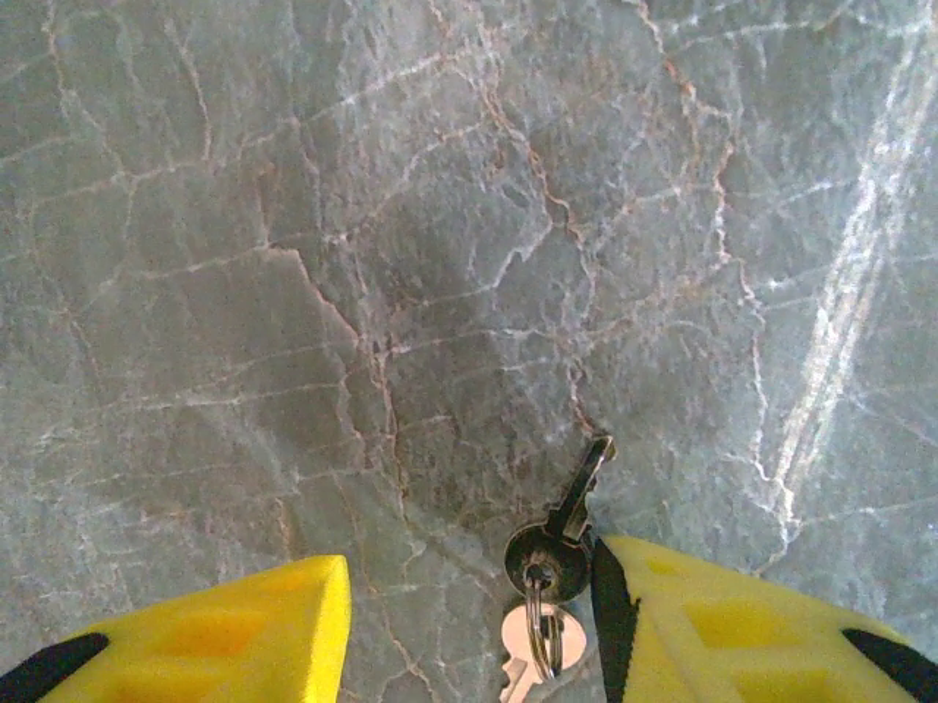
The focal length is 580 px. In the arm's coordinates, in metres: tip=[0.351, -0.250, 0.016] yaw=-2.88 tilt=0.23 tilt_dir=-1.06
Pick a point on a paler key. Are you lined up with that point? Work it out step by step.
Paler key: pixel (518, 633)
Where the gripper would land: (470, 555)
Offset right in the image ≈ 0.008 m
Offset up in the image ≈ -0.016 m
Image right, in the arm's axes = (cos(yaw), sin(yaw)) = (cos(-2.88), sin(-2.88)) = (-0.966, -0.259)
Image up, in the arm's axes = (-sin(yaw), cos(yaw)) = (0.259, -0.966)
Move = offset right × image right + offset up × image up = 0.008 × (-0.966, -0.259) + (-0.016) × (0.259, -0.966) = (-0.012, 0.013) m
Goal = tip + move = (0.351, -0.250) + (-0.012, 0.013) = (0.339, -0.237) m
Length of the move = √((-0.012)² + 0.013²) = 0.018 m
Lined up (within 0.02 m)? 0.018 < 0.02, so yes
